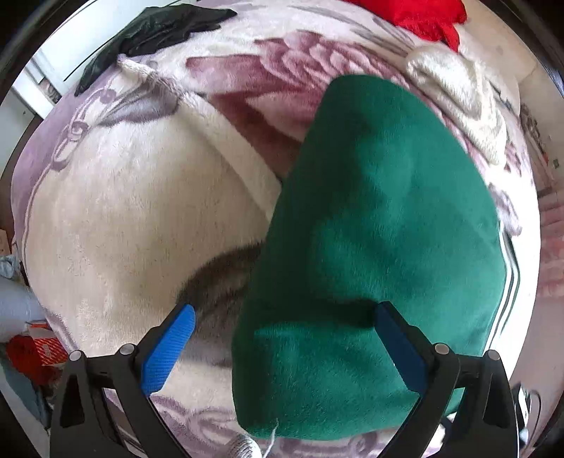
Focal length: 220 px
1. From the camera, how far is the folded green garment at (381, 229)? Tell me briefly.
It's about 115 millimetres away.
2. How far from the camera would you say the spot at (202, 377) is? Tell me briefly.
The spot at (202, 377) sits about 175 millimetres away.
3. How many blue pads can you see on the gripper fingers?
There are two blue pads, one on each finger.
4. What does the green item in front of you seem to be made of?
It seems to be made of soft fabric.
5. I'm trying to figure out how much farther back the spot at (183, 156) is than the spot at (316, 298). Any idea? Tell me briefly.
By about 96 millimetres.
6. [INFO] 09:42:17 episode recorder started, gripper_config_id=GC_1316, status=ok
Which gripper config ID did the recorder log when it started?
GC_1316
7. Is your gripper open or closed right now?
It's open.
